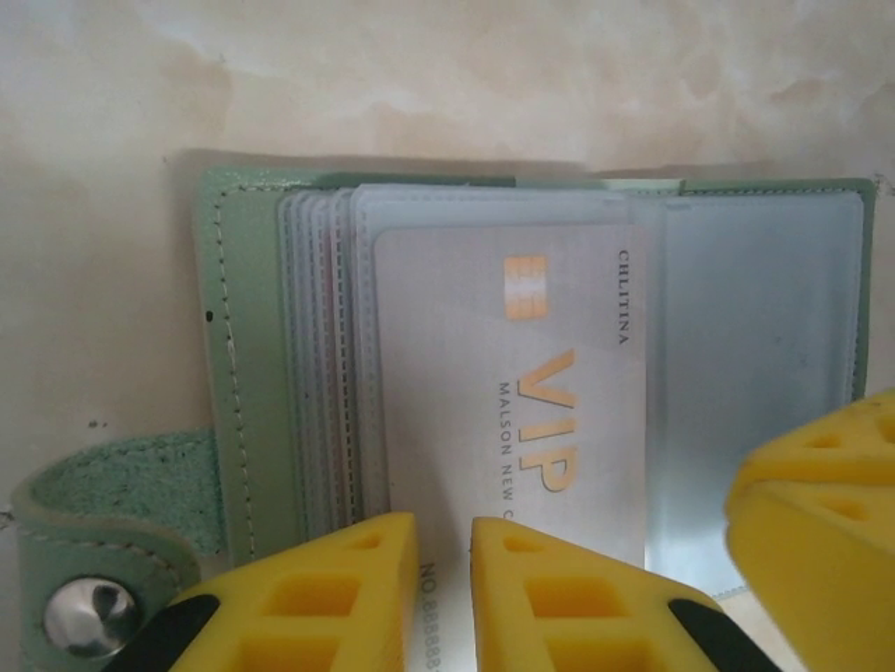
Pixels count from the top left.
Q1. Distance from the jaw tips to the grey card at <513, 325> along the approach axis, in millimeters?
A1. About 19 mm.

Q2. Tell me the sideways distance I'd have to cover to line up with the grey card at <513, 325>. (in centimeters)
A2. About 1.2 cm to the right.

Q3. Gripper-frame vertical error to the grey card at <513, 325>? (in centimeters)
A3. You'd move 3.2 cm up.

